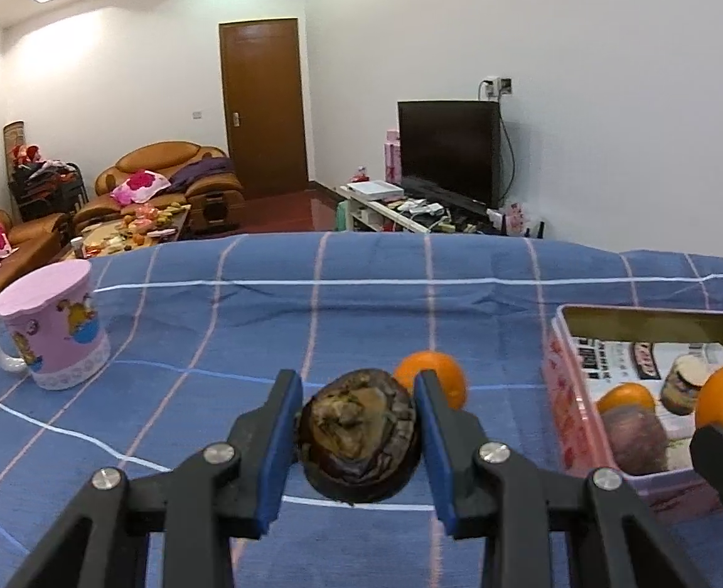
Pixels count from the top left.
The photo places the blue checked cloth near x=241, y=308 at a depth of 12.2 inches.
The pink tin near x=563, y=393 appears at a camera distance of 7.8 inches.
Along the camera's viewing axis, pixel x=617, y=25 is 31.4 inches out.
